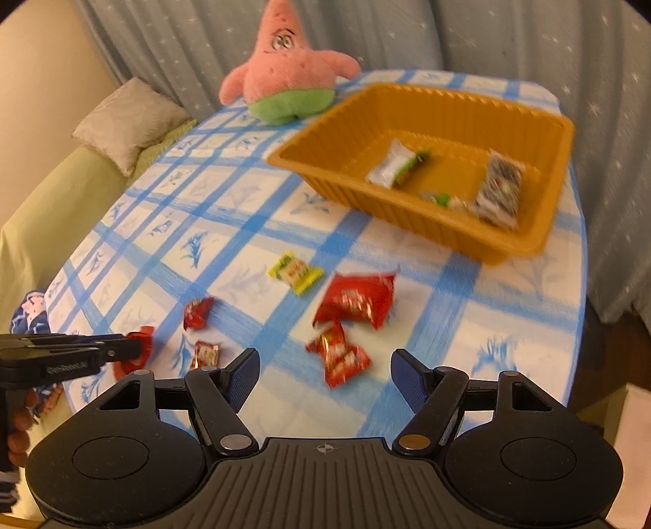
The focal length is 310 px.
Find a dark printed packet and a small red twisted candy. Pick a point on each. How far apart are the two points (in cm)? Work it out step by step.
Dark printed packet: pixel (501, 187), depth ≈ 23.8 cm
Small red twisted candy: pixel (338, 354), depth ≈ 20.3 cm
Difference in the image plane ≈ 20.5 cm
Depth difference = 23.8 - 20.3 = 3.5 cm
Total distance = √(difference in the image plane² + depth difference²) = √(20.5² + 3.5²) = 20.8 cm
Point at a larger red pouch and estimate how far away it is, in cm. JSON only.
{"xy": [356, 301], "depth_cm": 21.1}
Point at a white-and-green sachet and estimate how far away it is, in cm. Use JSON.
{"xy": [397, 167], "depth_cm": 29.7}
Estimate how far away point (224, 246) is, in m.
0.342
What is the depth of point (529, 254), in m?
0.154
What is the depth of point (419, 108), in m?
0.334
